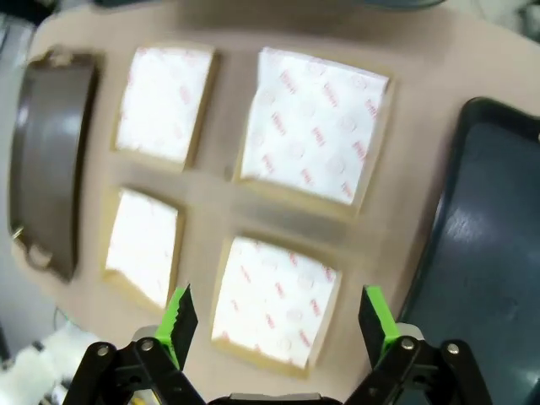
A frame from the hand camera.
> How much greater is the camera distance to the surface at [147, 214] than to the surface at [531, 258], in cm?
around 14.0 cm
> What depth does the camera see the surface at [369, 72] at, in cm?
around 27.3 cm
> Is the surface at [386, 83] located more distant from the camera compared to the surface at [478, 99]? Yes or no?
yes
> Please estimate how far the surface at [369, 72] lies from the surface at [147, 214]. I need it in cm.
around 31.8 cm
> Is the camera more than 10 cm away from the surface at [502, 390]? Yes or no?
yes
